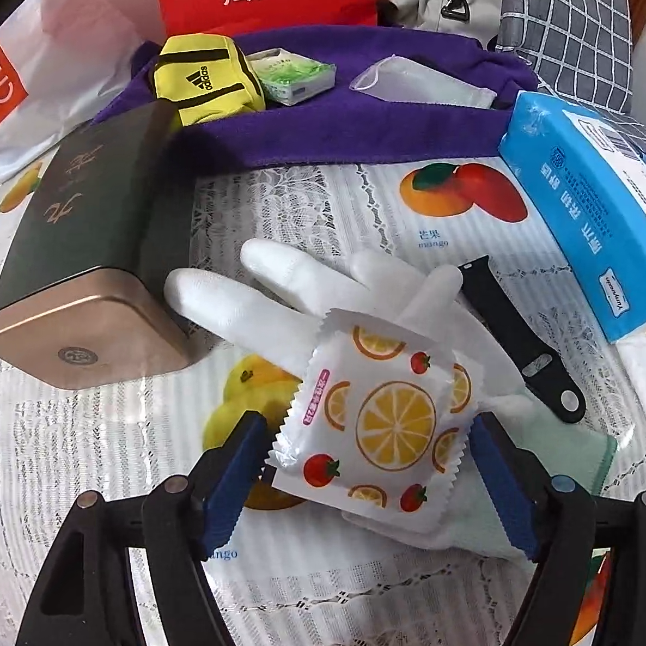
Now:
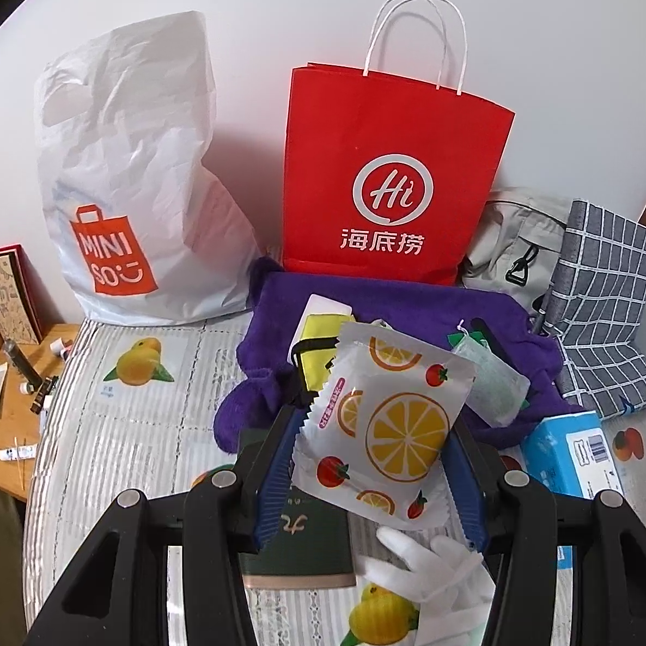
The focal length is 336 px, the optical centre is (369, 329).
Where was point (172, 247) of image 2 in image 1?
[35, 42]
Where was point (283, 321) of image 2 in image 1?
hidden
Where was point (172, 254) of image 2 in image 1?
[36, 50]
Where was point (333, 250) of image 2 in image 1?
[217, 10]
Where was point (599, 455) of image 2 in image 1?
[624, 151]
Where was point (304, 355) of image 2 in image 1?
[160, 71]
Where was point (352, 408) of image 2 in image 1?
moved
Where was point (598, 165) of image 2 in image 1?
out of view
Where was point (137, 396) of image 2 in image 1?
[12, 216]
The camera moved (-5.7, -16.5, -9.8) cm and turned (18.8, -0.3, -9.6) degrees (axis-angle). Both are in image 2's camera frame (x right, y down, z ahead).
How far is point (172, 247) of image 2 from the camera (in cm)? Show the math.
Same point in image 1: (35, 42)
Lens distortion: too large to triangulate
Depth by eye ≈ 24.6 cm
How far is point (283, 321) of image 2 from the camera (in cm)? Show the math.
Same point in image 1: hidden, so can't triangulate
Depth by eye ≈ 36.4 cm
